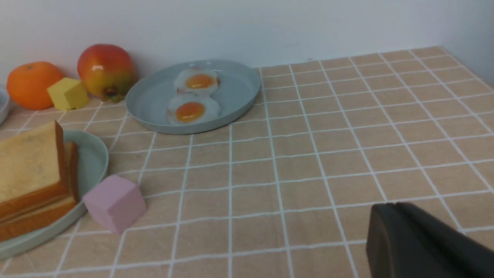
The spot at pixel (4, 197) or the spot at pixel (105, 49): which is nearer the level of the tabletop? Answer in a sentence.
The spot at pixel (4, 197) is lower.
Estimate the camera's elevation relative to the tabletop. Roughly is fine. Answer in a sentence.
It's 10 inches up.
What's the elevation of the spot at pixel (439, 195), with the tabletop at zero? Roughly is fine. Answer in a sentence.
It's 0 inches up.
